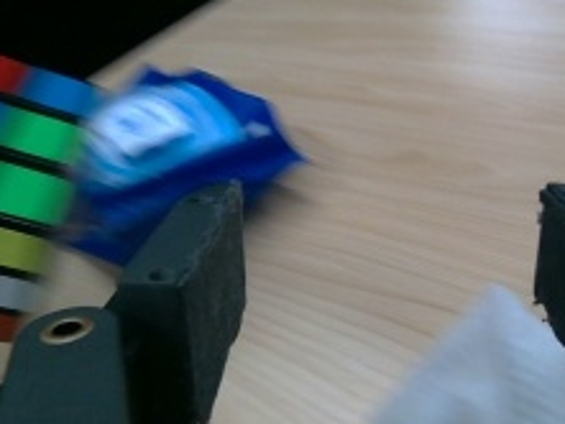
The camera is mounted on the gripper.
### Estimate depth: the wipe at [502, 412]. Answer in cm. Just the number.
19.9

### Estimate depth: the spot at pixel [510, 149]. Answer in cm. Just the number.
30.6

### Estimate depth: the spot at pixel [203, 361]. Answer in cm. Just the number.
7.7

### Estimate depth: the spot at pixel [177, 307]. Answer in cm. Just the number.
7.0

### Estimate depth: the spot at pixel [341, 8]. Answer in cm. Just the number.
53.5

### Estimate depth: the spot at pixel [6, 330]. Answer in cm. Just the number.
17.5

